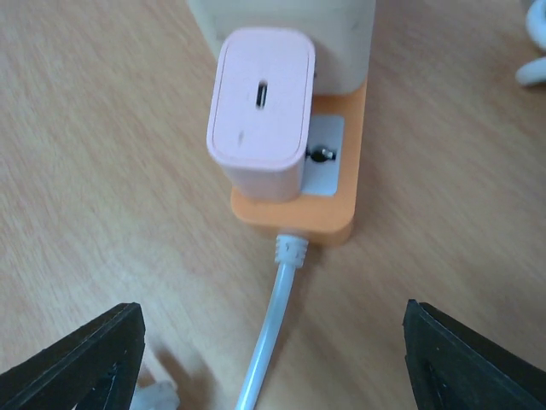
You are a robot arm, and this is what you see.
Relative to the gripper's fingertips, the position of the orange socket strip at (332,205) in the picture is higher.
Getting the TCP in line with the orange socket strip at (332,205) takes 2.1 cm to the right and 1.9 cm up.
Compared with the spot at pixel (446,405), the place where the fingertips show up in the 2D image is higher.
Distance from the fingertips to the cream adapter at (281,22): 8.6 cm.
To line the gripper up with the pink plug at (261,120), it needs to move 0.3 cm to the left.
